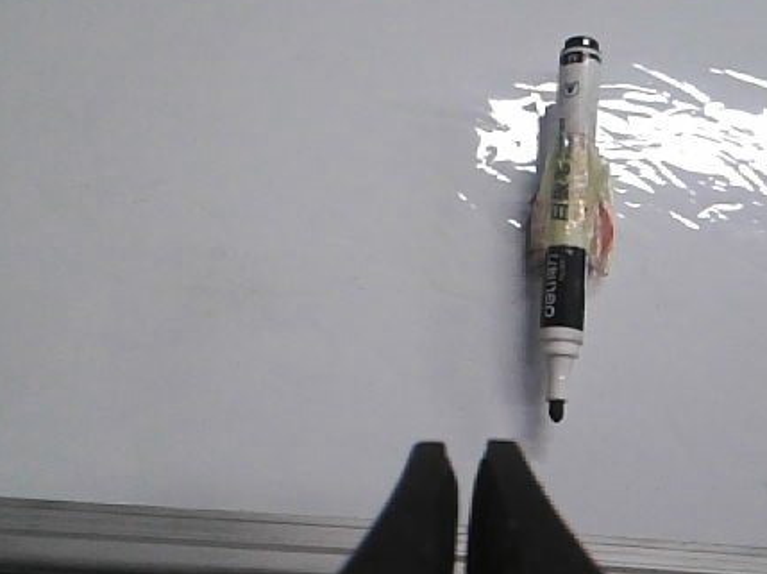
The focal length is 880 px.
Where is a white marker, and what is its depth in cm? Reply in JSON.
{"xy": [569, 210], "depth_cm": 30.2}
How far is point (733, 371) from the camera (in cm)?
31.7
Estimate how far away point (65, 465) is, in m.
0.28
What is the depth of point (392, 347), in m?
0.31
